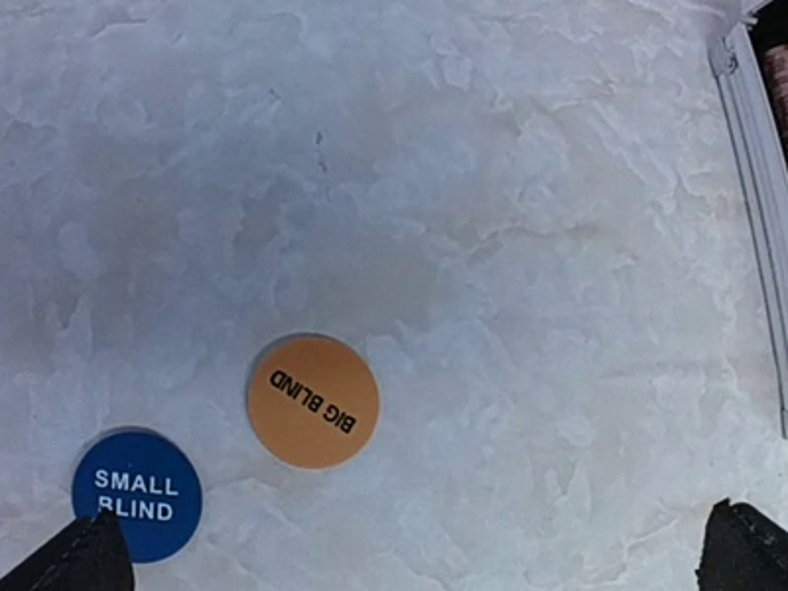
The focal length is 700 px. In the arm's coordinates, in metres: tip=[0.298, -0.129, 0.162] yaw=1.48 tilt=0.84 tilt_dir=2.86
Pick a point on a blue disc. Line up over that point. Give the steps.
Blue disc: pixel (136, 477)
Where the gripper would land: (325, 507)
Gap right in the picture ≈ -0.069 m
Gap up in the picture ≈ 0.009 m
Picture right, in the arm's axes = (cos(yaw), sin(yaw)) = (cos(1.48), sin(1.48)) = (0.091, 0.996)
Picture up, in the arm's axes = (-sin(yaw), cos(yaw)) = (-0.996, 0.091)
Move = gap right × picture right + gap up × picture up = -0.069 × (0.091, 0.996) + 0.009 × (-0.996, 0.091) = (-0.015, -0.068) m
Goal = tip + move = (0.298, -0.129) + (-0.015, -0.068) = (0.283, -0.197) m
Distance to move = √((-0.015)² + (-0.068)²) = 0.070 m
Lined up before the move (within 0.02 m)? 0.070 ≥ 0.02, so no
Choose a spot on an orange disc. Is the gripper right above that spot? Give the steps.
Orange disc: pixel (312, 389)
Where the gripper would land: (325, 507)
Gap right in the picture ≈ -0.005 m
Gap up in the picture ≈ 0.044 m
Picture right, in the arm's axes = (cos(yaw), sin(yaw)) = (cos(1.48), sin(1.48)) = (0.091, 0.996)
Picture up, in the arm's axes = (-sin(yaw), cos(yaw)) = (-0.996, 0.091)
Move = gap right × picture right + gap up × picture up = -0.005 × (0.091, 0.996) + 0.044 × (-0.996, 0.091) = (-0.044, -0.001) m
Goal = tip + move = (0.298, -0.129) + (-0.044, -0.001) = (0.254, -0.130) m
Distance to move = √((-0.044)² + (-0.001)²) = 0.044 m
Lined up (within 0.02 m)? 0.044 ≥ 0.02, so no
